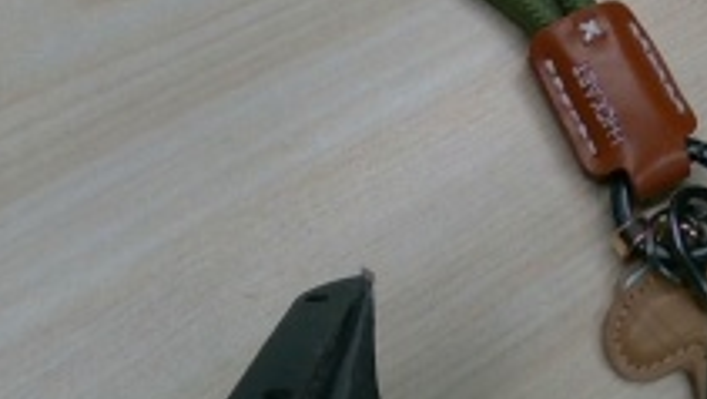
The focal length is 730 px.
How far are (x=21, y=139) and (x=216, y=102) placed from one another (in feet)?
0.12

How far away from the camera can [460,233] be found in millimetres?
151

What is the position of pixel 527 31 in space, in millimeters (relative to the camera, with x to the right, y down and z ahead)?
(39, -37, 162)

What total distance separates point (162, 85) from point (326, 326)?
91 millimetres

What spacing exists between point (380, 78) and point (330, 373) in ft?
0.30

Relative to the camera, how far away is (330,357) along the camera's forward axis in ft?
0.27

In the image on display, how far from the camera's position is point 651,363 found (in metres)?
0.14

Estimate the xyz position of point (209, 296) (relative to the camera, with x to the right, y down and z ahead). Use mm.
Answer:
(-27, 19, 148)

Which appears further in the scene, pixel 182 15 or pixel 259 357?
pixel 182 15

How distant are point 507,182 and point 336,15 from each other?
0.05 metres

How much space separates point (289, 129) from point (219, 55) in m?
0.02

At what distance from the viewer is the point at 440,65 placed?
16.2cm

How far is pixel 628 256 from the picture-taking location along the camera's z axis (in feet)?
0.48

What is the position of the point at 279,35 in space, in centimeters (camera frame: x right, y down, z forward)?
(-1.5, -3.4, 16.5)

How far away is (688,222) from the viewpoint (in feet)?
0.47

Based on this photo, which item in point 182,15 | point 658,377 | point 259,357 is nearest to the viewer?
point 259,357

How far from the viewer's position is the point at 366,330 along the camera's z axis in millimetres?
96

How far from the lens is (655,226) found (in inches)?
5.71

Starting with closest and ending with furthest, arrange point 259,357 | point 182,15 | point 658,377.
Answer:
point 259,357, point 658,377, point 182,15

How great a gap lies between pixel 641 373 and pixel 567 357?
0.02m

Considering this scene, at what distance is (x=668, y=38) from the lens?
16.3cm

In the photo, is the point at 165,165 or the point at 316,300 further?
the point at 165,165
